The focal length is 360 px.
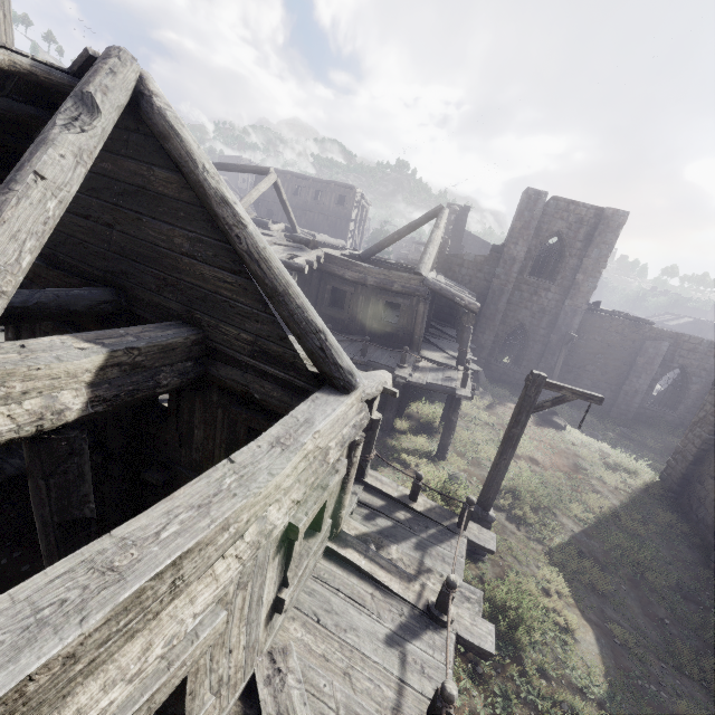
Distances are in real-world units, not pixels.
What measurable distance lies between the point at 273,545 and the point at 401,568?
3.40 m

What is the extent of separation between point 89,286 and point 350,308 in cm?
1044

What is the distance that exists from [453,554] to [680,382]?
92.4ft

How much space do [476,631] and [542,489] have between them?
8.47m

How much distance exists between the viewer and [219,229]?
4.89 m

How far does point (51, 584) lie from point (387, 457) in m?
10.6

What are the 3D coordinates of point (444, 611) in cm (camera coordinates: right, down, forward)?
(132, 387, 544)

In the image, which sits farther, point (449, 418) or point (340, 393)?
point (449, 418)

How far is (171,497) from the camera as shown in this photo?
2387 millimetres

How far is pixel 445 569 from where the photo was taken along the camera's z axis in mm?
6605

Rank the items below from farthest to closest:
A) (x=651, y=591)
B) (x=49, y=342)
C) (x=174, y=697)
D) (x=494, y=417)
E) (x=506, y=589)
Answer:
1. (x=494, y=417)
2. (x=651, y=591)
3. (x=506, y=589)
4. (x=49, y=342)
5. (x=174, y=697)

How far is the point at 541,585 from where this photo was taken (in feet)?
27.8

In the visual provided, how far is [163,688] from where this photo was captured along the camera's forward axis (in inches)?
91.7

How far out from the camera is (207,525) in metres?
2.29

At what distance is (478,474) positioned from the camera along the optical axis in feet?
43.6

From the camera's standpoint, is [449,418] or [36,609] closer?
[36,609]

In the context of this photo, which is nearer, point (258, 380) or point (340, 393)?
point (340, 393)

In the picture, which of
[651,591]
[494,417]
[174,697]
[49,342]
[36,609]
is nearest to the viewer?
[36,609]

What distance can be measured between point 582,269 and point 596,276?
896 mm

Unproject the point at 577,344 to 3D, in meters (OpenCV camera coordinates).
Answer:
(14.43, -0.84, 23.50)

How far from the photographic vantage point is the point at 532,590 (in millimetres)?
8172

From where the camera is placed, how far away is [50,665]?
1460 mm

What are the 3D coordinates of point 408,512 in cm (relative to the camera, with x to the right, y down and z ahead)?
(109, 332, 767)
